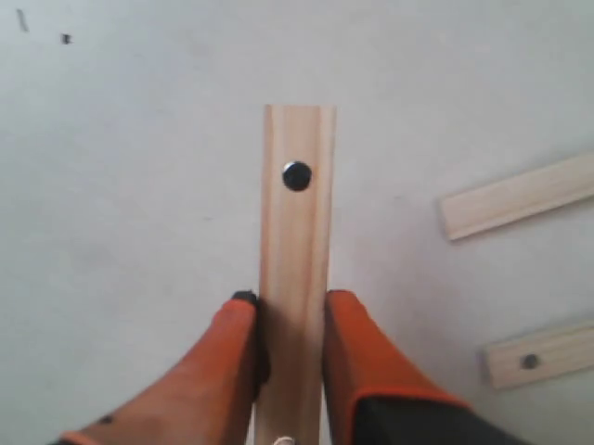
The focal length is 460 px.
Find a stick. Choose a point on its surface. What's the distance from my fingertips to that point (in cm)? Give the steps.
Where the fingertips would meet: at (293, 324), depth ~ 12.0 cm
Stick: at (300, 132), depth ~ 9.8 cm
Ahead = object depth - fingertip depth = 9.8 - 12.0 = -2.2 cm
Right of the fingertips ~ 0.2 cm
Down from the fingertips ~ -4.7 cm
Total distance = sqrt(ahead**2 + right**2 + down**2) = sqrt((-2.2)**2 + 0.2**2 + (-4.7)**2) = 5.2 cm
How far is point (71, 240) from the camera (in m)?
0.186
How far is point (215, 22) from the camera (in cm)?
17.9
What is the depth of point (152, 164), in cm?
18.5
